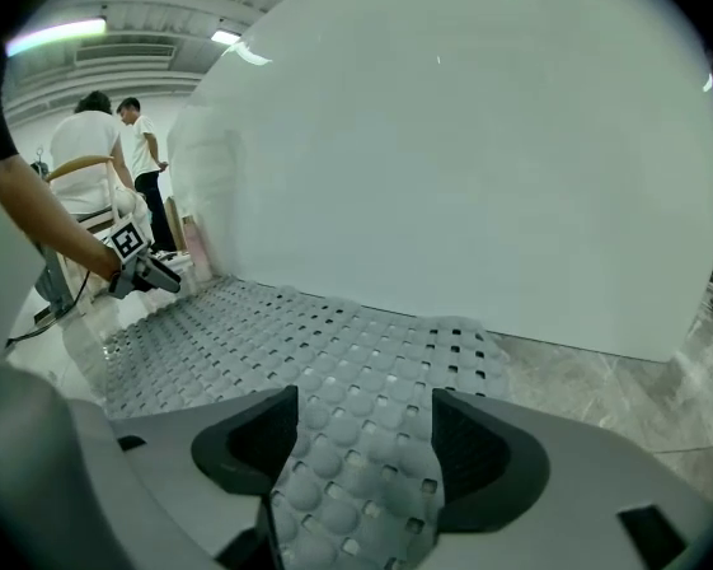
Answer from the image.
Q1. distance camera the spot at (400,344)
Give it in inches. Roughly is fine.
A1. 9 inches

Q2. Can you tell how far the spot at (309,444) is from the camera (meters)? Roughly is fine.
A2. 0.12 meters

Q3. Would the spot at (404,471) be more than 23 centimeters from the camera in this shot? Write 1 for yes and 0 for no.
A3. 0

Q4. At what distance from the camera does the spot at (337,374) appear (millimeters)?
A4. 189 millimeters

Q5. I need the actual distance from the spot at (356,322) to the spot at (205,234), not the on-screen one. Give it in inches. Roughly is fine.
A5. 22 inches

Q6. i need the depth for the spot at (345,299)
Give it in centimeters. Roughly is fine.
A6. 32 centimeters

